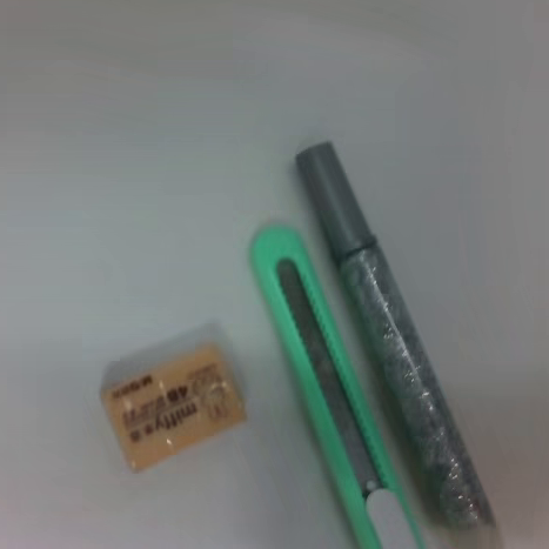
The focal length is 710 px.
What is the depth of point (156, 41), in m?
0.209
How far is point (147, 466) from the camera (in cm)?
17.3
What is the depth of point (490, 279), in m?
0.217
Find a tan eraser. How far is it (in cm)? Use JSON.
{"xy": [173, 396], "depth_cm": 17.8}
